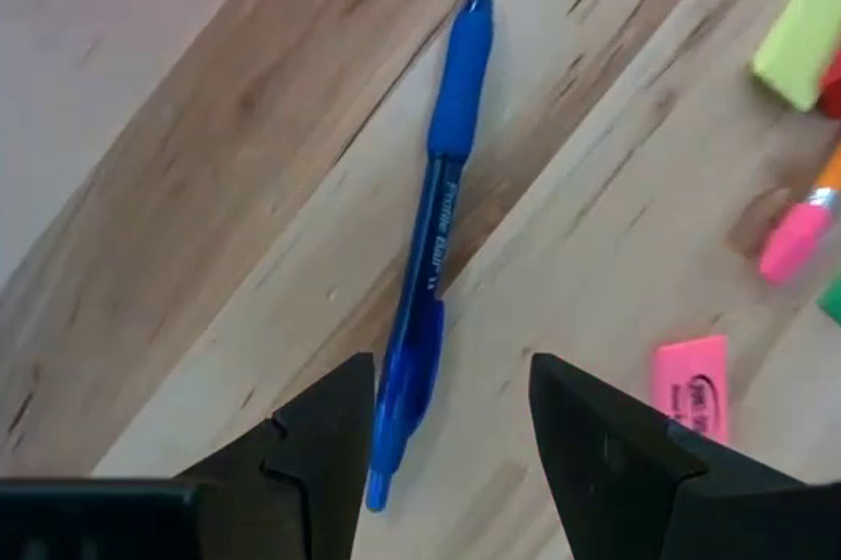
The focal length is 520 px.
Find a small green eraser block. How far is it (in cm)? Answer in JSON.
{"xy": [797, 53], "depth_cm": 14.3}
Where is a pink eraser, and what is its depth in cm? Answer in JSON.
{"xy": [687, 367], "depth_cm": 15.6}
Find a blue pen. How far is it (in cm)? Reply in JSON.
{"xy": [416, 335], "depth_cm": 13.9}
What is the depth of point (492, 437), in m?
0.152
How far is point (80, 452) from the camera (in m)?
0.133
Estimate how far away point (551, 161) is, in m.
0.142
